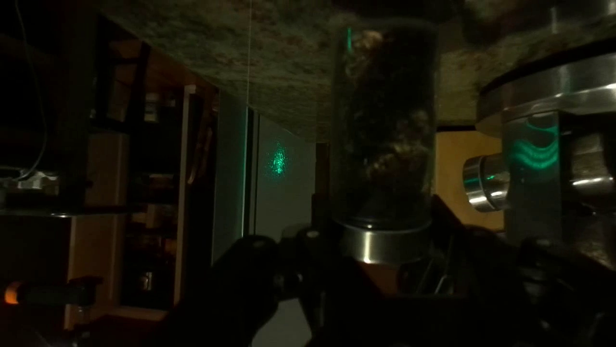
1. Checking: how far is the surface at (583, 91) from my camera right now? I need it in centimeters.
18.8 centimeters
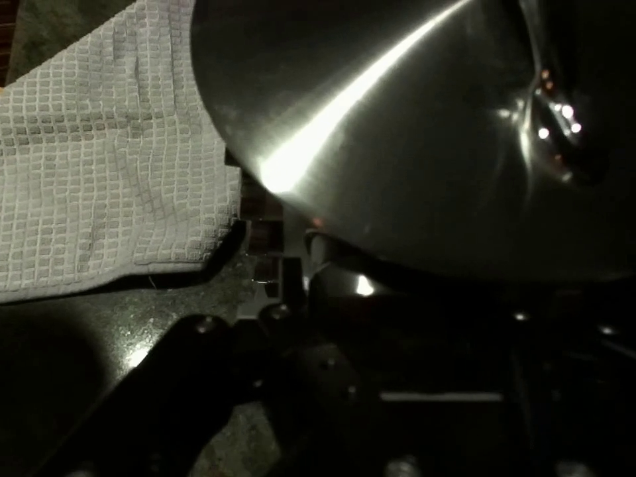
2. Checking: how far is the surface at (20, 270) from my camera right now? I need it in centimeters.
45.2 centimeters
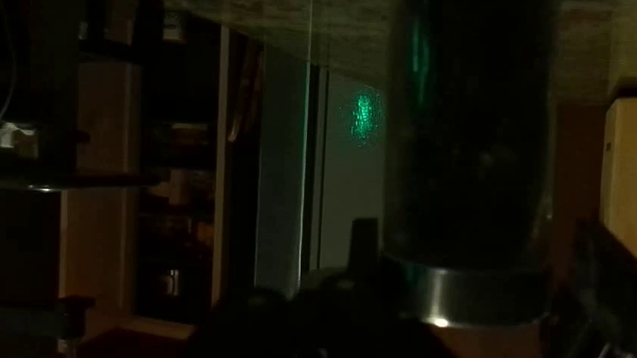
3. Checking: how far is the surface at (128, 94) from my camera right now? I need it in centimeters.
335.0 centimeters
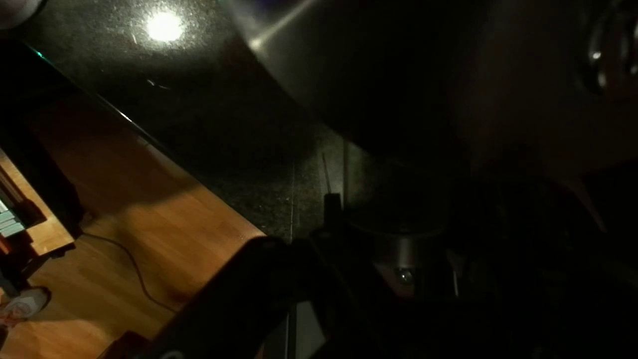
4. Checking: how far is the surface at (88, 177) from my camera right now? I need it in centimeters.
139.7 centimeters
